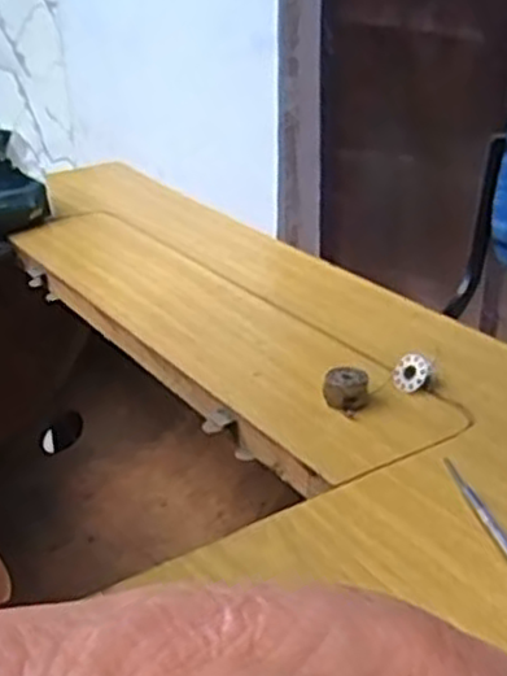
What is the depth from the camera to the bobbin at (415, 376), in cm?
46.0
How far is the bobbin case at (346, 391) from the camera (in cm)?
44.5
